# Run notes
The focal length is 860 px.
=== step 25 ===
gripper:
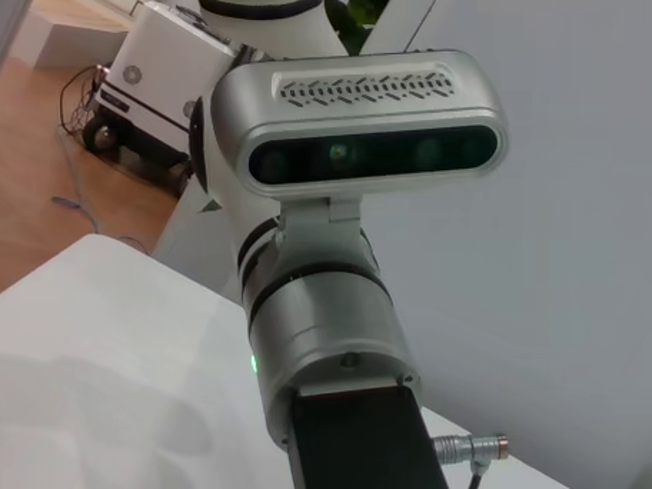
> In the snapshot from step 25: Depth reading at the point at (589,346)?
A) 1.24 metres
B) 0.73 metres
B
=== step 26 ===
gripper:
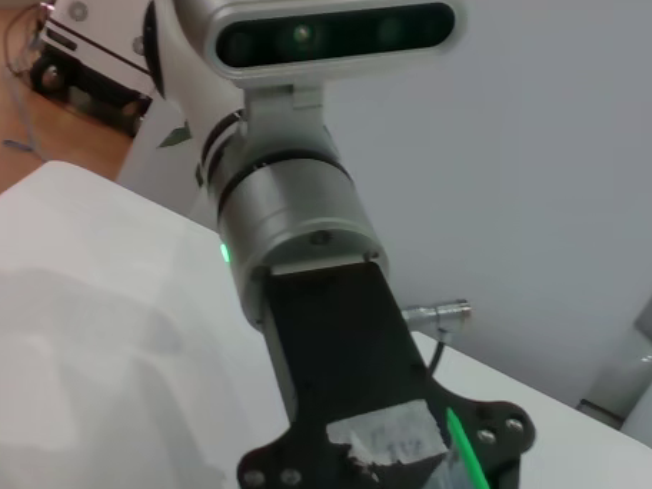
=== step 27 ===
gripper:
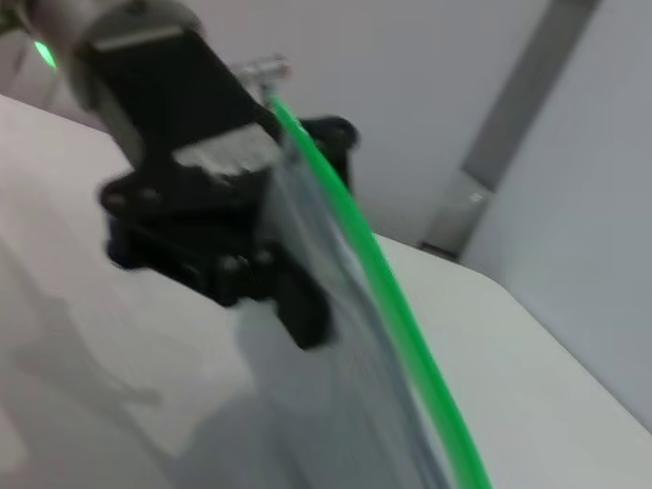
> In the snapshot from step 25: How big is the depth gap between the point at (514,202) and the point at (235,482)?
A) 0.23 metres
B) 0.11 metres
A
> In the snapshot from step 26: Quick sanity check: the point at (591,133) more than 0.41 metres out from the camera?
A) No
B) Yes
B
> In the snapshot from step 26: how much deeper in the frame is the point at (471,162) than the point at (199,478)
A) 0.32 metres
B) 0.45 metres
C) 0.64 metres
A
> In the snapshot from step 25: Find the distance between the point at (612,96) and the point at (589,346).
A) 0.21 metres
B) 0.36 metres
A
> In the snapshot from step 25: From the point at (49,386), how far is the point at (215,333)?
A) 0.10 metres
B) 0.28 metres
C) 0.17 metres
C
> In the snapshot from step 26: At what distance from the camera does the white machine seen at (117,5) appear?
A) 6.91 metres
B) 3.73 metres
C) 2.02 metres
B
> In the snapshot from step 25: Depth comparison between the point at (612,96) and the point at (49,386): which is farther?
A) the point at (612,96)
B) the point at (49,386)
A
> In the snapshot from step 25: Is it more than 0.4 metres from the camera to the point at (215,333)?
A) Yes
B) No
A
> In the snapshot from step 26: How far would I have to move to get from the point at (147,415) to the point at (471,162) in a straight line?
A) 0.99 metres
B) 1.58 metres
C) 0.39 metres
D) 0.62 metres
C
